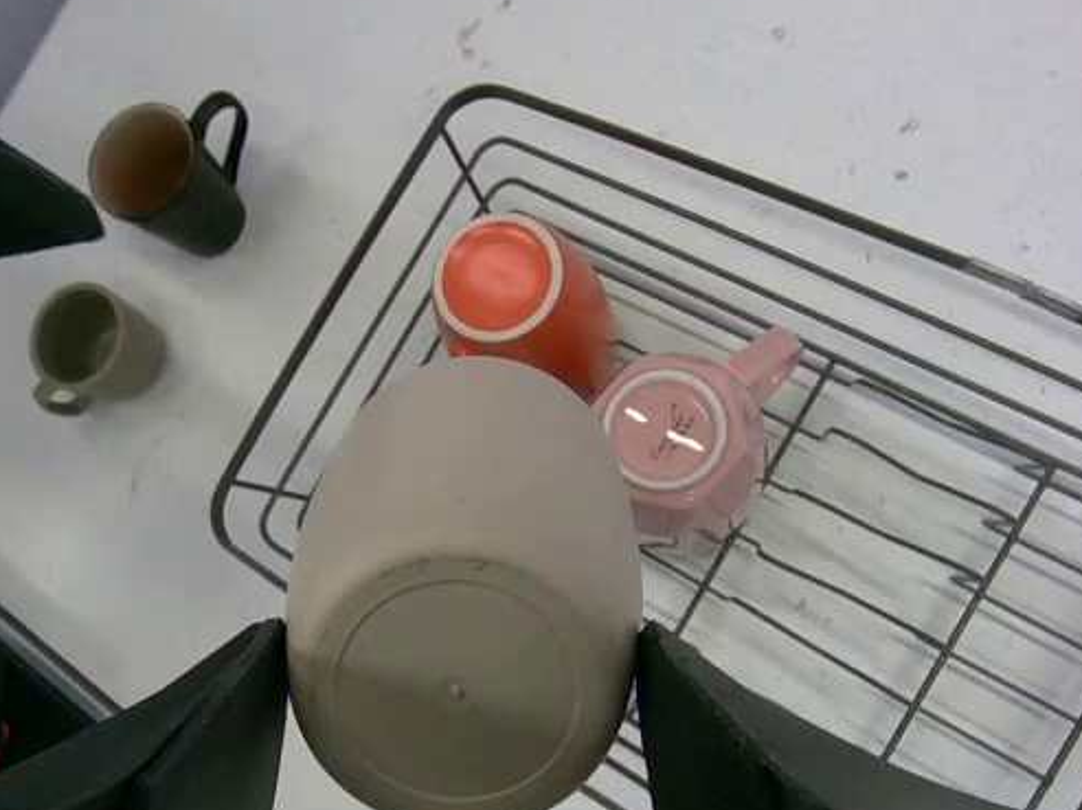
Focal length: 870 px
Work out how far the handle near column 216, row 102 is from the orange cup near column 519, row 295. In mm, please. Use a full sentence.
A string stretched from the handle near column 216, row 102 to the orange cup near column 519, row 295 would measure 248 millimetres.
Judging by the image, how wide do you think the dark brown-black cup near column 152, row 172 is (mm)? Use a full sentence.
For the dark brown-black cup near column 152, row 172, the width is 84 millimetres.
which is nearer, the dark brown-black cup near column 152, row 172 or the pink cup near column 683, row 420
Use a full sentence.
Between the dark brown-black cup near column 152, row 172 and the pink cup near column 683, row 420, the lens is nearest to the pink cup.
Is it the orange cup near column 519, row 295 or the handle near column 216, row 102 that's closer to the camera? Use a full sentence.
Out of the orange cup near column 519, row 295 and the handle near column 216, row 102, closest to the camera is the orange cup.
